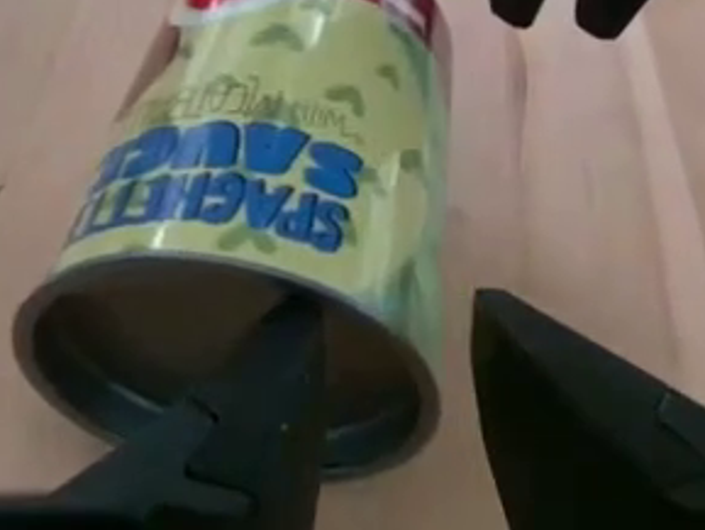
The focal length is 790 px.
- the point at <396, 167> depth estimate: 118 millimetres.
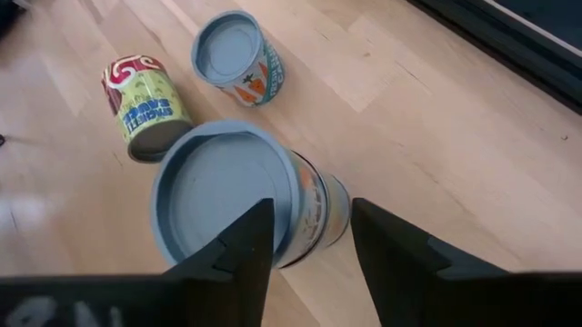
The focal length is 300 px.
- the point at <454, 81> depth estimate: 227 millimetres.
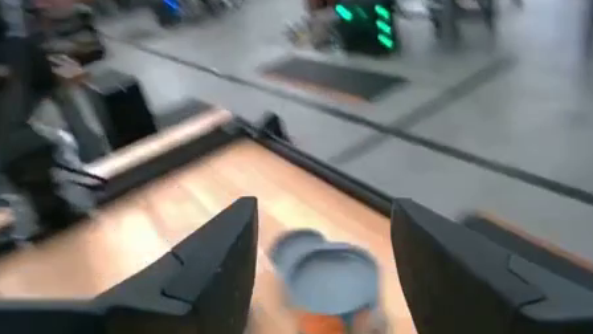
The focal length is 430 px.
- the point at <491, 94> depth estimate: 2645 millimetres.
